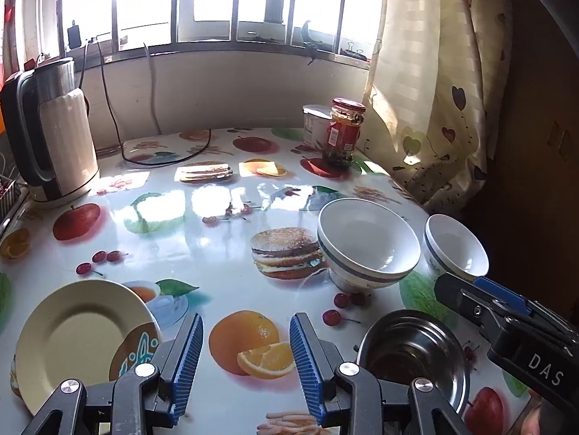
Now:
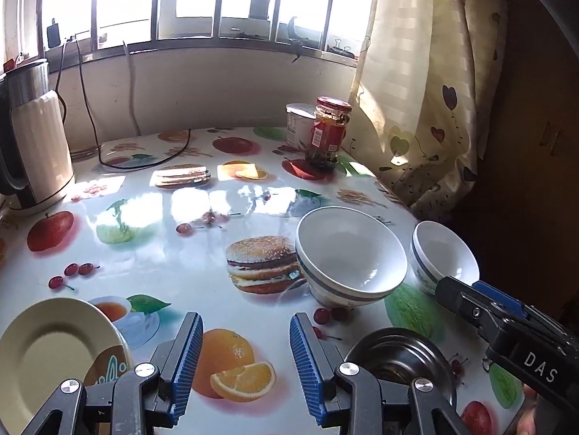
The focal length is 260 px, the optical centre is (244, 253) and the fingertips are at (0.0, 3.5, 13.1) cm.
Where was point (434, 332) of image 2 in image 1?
[447, 317]
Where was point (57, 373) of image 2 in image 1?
[85, 351]
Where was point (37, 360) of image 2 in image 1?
[64, 339]
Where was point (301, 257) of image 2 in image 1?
[324, 243]
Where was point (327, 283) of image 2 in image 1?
[349, 265]
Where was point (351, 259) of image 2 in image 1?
[369, 244]
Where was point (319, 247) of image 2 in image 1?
[340, 233]
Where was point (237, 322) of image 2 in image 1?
[262, 304]
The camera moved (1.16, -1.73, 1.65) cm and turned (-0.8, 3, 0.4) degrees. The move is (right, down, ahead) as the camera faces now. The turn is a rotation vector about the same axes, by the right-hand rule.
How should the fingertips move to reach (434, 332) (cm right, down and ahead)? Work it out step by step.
Match in image 1: (447, 317)
Lens distortion: too large to triangulate
Depth by eye: about 23.7 cm
Right of the camera: about 22.7 cm
Down from the camera: about 9.3 cm
From the fingertips = (right, down, depth) - fingertips = (22.7, 9.3, 23.7) - (0.0, 3.5, 13.1) = (22.7, 5.8, 10.6) cm
If I closed now, would that point be between the fingertips? no
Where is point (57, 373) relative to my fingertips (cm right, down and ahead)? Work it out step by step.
Match in image 1: (85, 351)
Lens distortion: too large to triangulate
Depth by eye: about 15.8 cm
Right of the camera: about -15.6 cm
Down from the camera: about 10.0 cm
From the fingertips = (right, down, depth) - fingertips = (-15.6, 10.0, 15.8) - (0.0, 3.5, 13.1) = (-15.6, 6.5, 2.7) cm
If I closed now, would that point be between the fingertips? no
